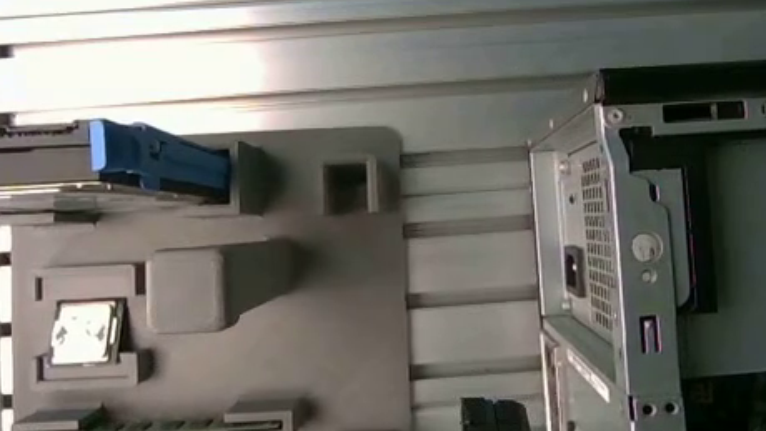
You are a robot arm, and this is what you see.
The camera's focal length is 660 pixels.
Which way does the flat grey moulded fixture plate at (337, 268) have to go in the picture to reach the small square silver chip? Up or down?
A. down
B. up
A.
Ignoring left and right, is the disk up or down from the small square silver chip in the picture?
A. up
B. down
A.
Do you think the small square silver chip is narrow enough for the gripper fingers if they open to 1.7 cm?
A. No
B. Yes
A.
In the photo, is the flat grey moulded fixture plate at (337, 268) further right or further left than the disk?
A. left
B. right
B.
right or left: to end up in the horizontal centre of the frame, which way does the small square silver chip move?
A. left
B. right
B.
